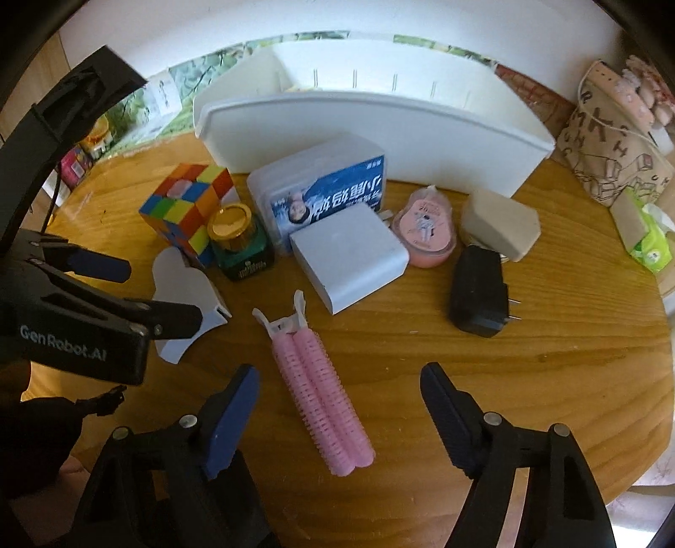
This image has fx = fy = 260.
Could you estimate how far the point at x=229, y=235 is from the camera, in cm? 13.9cm
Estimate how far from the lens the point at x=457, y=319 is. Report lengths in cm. 15.0cm
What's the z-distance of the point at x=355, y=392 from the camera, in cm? 14.5cm
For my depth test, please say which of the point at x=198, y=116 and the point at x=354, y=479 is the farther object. the point at x=198, y=116
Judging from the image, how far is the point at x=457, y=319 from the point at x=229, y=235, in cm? 14.6cm
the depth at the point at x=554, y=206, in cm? 21.4cm
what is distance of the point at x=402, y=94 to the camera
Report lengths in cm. 29.2cm
